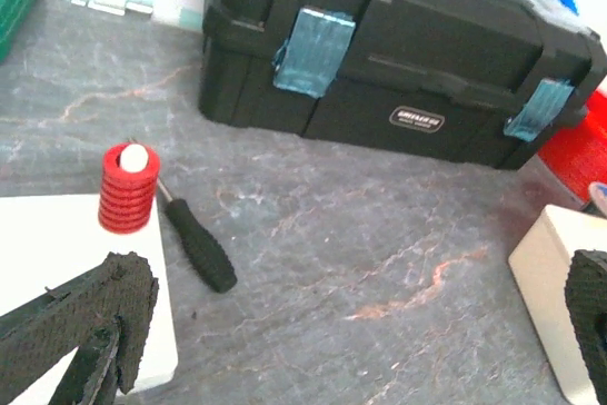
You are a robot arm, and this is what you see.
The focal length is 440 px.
Question: The short red spring near (129, 188) on the left side of the tool?
Answer: Yes.

Question: How much lateral travel brings the tool tip in line with the white block near (67, 260)? Tell me briefly.
Answer: 175 millimetres to the left, roughly.

Question: Please estimate the fingertips' distance from the black screwdriver near (195, 238). Tell me briefly.
Answer: Roughly 237 millimetres.

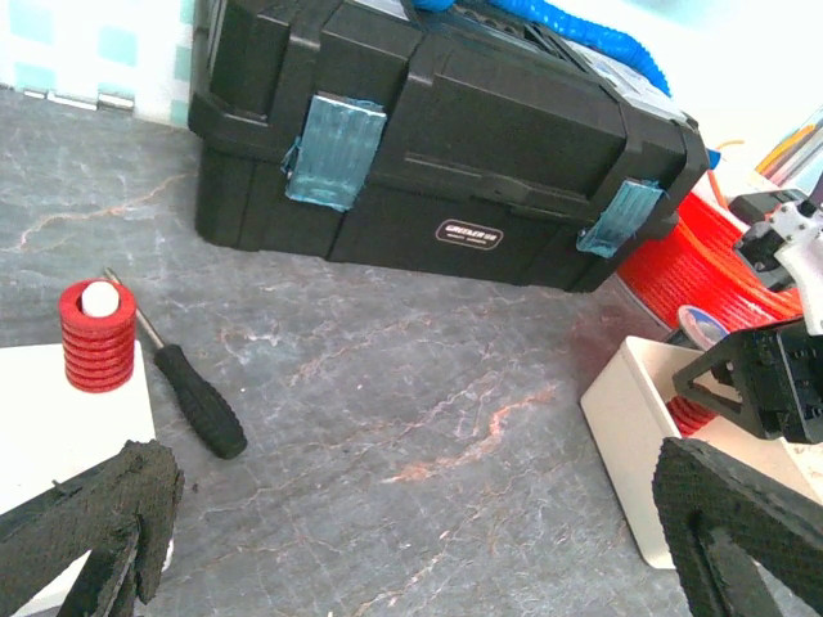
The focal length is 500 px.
Question: The white block near (52, 426) on the left side of the tool?
Answer: Yes.

Question: How much lateral travel brings the tool tip in line with the shorter red spring near (95, 337)? Tell me briefly.
Answer: 147 millimetres to the left, roughly.

Question: Please estimate the fingertips' distance from the black screwdriver near (193, 399). Tell me briefly.
Answer: Roughly 221 millimetres.

